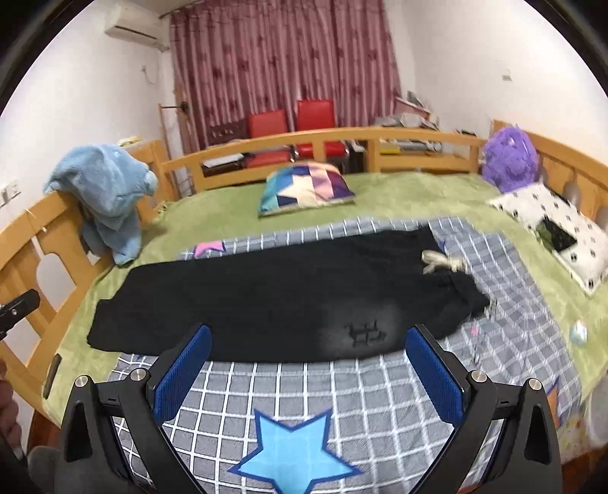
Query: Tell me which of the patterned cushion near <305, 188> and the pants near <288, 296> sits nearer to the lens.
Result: pants
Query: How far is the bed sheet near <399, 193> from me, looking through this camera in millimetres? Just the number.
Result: 907
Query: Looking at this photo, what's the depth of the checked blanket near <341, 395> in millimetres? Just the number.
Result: 304
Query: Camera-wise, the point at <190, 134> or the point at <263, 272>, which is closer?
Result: point at <263, 272>
